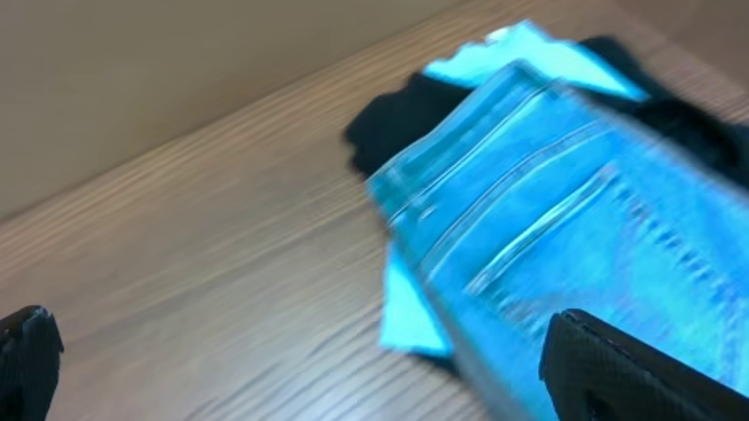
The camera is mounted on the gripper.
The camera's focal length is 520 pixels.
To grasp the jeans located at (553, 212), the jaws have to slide right.
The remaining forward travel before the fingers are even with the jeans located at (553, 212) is 24.9 cm.
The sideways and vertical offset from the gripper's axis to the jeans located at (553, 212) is 18.0 cm right and 12.8 cm down.
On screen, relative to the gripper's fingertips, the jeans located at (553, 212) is higher.
